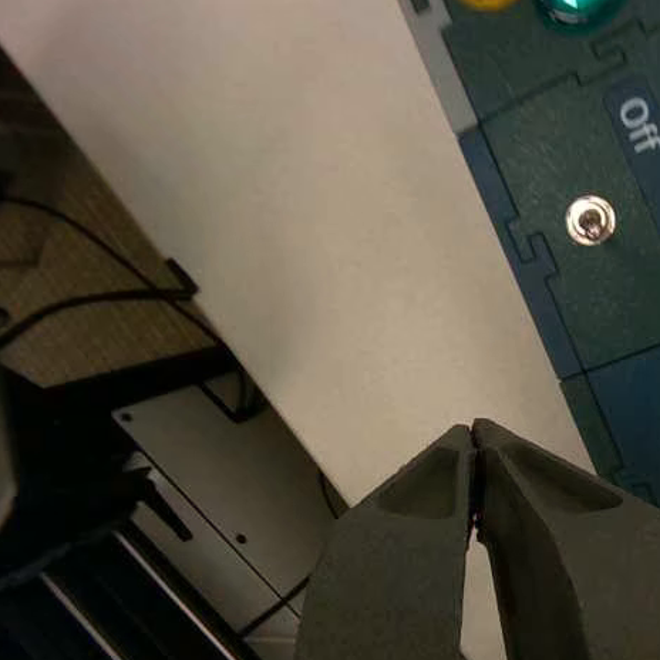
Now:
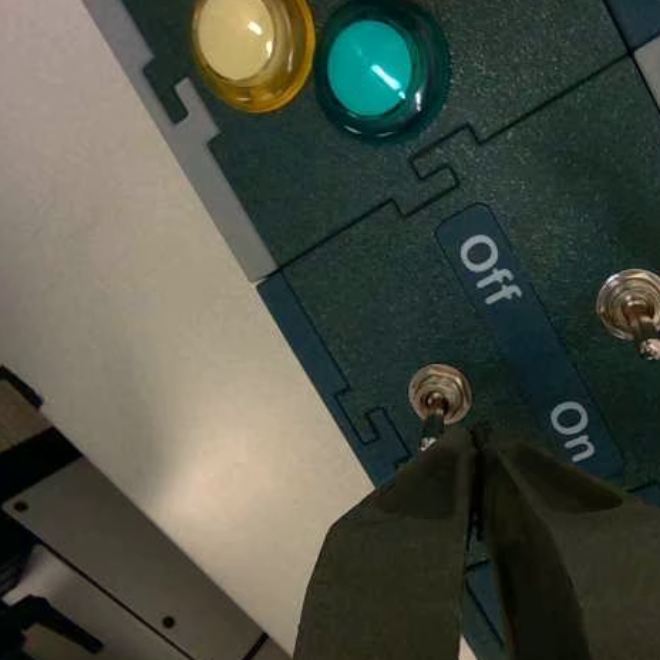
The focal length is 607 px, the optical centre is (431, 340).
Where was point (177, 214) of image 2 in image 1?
[350, 133]
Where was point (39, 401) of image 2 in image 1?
[194, 290]
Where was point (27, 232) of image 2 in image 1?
[219, 144]
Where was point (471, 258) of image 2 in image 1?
[628, 116]
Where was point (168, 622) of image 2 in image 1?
[241, 539]
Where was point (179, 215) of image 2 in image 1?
[352, 134]
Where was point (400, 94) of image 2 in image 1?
out of view
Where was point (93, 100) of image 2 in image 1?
[298, 40]
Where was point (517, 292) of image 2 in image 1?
[659, 142]
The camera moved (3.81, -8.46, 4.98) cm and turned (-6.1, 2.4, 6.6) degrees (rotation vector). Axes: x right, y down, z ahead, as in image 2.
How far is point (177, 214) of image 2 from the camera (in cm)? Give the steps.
Match in image 1: (350, 133)
Lens distortion: small
With the camera's turn undone = (350, 133) rotated by (6.1, -2.4, -6.6) degrees = (292, 69)
Disparity in y = 69 - 214 = -145 px
Pixels from centre = 69 - 340 = -271 px
Depth = (focal length * move down - pixels from centre * move ahead) / disparity = (607 * (-8.46) - (-271) * 4.98) / (-145) = (-5135.22 - (-1349.58)) / (-145) = -3785.64 / (-145) = 26.1 cm
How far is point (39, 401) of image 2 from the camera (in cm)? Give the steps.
Match in image 1: (194, 290)
Lens distortion: small
With the camera's turn undone = (194, 290) rotated by (6.1, -2.4, -6.6) degrees = (153, 253)
Disparity in y = 253 - 401 = -148 px
Pixels from centre = 253 - 340 = -87 px
Depth = (focal length * move down - pixels from centre * move ahead) / disparity = (607 * (-8.46) - (-87) * 4.98) / (-148) = (-5135.22 - (-433.26)) / (-148) = -4701.96 / (-148) = 31.8 cm
